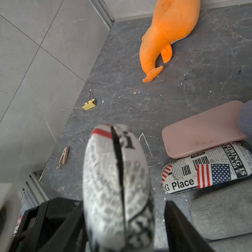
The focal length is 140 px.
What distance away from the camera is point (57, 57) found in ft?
1.833

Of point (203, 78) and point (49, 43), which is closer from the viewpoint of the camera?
point (203, 78)

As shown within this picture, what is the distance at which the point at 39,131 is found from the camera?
58.6 cm

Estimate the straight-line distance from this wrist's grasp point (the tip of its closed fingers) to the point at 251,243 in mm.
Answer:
234

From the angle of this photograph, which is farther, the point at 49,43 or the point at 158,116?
the point at 49,43

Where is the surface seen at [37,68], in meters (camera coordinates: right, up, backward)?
(-0.322, 0.196, -0.521)

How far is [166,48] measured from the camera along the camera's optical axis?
15.55 inches

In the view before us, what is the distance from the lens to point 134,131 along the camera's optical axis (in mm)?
401

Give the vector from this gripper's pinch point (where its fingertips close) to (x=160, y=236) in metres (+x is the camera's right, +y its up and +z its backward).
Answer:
(0.070, -0.164, -0.198)

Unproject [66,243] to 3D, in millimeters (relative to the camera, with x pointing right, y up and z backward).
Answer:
(-25, -47, -61)

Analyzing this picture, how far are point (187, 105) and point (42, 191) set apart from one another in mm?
572

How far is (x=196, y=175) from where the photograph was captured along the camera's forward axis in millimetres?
259

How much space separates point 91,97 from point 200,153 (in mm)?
422

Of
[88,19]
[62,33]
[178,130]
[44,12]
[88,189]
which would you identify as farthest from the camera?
[88,19]

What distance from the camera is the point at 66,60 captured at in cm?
58.6

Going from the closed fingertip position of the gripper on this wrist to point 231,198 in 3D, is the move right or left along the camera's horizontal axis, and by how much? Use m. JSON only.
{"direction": "right", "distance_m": 0.169}

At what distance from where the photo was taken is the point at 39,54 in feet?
1.687

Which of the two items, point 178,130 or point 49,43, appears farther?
point 49,43

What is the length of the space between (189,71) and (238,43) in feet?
0.372

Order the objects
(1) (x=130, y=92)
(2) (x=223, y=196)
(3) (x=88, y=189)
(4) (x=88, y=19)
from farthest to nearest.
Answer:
(4) (x=88, y=19) → (1) (x=130, y=92) → (2) (x=223, y=196) → (3) (x=88, y=189)

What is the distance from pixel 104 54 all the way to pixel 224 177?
56.5 cm

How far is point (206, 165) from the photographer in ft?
0.843

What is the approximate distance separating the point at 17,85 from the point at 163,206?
0.573m

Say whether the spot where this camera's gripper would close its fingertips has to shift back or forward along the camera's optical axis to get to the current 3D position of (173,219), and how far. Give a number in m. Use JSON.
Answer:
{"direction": "back", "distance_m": 0.017}

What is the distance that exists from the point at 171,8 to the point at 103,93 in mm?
305

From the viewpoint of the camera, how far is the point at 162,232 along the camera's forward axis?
294mm

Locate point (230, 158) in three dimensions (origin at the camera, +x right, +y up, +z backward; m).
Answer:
(0.182, -0.052, -0.241)
